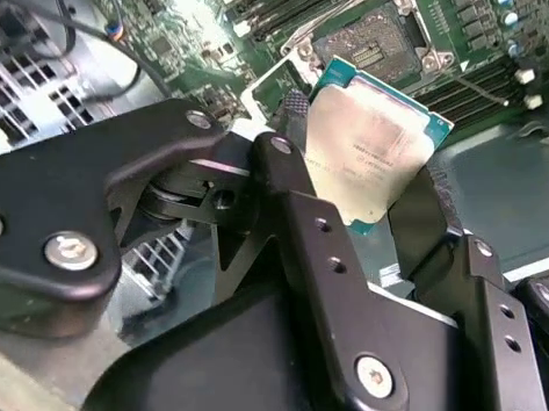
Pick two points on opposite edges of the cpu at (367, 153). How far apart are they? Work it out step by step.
Actual size ≈ 4.0 cm
Endpoints: (306, 117), (410, 179)
Size in the image = √((410 − 306)² + (179 − 117)²) = 121 px
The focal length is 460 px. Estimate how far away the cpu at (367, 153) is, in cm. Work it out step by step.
Distance from the camera = focal length × actual size / size in the image = 460 × 4.0 / 121 = 15.2 cm
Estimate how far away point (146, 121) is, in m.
0.096
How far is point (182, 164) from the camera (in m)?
0.098
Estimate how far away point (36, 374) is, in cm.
5.7
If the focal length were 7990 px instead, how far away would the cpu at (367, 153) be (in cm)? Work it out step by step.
Distance from the camera = focal length × actual size / size in the image = 7990 × 4.0 / 121 = 264.1 cm
